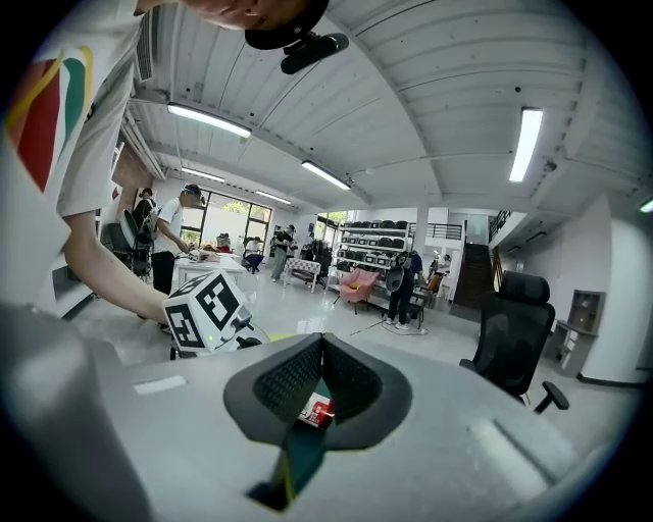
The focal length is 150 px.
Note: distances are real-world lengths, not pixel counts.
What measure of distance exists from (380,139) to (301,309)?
298.9 centimetres

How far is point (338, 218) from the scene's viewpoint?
5072 mm

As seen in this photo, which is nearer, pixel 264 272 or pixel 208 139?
pixel 208 139

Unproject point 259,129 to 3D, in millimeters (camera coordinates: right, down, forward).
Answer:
(-1010, -2015, 1933)

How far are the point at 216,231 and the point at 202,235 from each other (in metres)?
0.50

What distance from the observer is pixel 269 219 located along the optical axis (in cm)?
517.3

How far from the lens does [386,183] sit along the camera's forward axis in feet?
9.91

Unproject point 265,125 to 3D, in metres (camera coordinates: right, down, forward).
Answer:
(-0.892, -2.033, 1.881)

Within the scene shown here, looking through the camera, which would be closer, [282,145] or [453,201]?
[282,145]

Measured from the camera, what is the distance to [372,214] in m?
5.00

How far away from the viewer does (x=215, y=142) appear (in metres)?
2.25

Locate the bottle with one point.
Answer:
(316, 412)

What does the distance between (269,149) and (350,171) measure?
167.4cm

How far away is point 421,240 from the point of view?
305.7 cm

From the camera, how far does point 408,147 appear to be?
1830 millimetres

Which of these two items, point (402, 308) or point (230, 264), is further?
point (402, 308)

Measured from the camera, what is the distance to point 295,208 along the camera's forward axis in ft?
16.66

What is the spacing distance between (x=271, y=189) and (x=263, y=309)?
11.189 ft
